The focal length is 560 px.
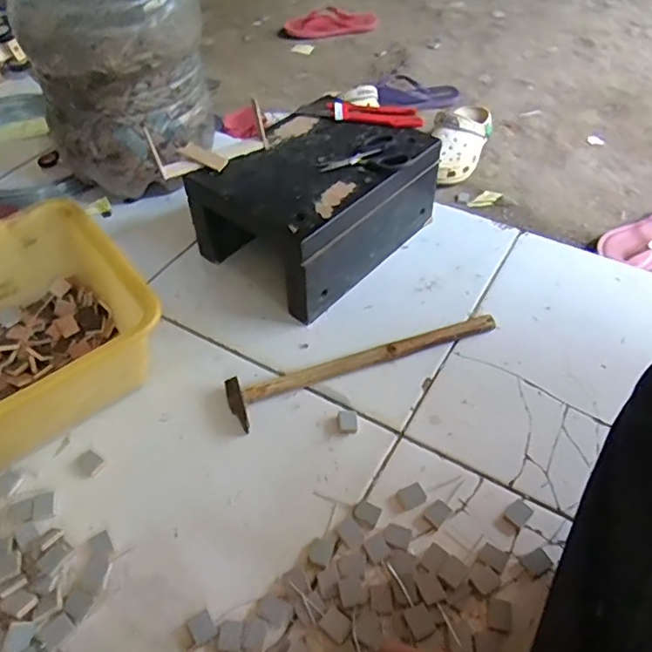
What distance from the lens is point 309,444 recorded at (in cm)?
59.4

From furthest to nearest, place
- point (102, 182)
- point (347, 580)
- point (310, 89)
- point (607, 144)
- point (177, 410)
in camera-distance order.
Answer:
point (310, 89) > point (607, 144) > point (102, 182) > point (177, 410) > point (347, 580)

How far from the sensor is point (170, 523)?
0.546 metres

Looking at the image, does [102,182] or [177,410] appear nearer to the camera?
[177,410]

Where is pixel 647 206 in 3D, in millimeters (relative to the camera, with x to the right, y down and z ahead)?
(570, -213, 999)

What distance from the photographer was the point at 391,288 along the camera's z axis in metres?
0.751

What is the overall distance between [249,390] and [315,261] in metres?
0.160

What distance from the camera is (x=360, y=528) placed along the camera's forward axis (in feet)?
1.743

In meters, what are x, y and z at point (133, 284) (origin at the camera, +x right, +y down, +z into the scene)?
(-0.200, -0.043, 0.587)

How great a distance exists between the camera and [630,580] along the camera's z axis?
0.386 metres

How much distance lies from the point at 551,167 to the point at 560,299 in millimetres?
467

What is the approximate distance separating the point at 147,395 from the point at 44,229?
23.8 cm

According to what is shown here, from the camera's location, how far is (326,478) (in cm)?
56.7

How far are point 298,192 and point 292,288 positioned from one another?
0.115 metres

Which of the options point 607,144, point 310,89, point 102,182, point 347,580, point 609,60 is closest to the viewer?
point 347,580

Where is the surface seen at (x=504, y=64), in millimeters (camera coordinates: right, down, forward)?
(436, -638, 1377)

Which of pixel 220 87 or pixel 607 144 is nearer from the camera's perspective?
pixel 607 144

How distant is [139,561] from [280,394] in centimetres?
21.6

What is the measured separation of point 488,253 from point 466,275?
0.050 meters

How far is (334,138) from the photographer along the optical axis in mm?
746

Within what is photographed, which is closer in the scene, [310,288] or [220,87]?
[310,288]

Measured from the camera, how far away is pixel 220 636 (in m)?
0.475

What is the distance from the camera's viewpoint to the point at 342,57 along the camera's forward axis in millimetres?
1543
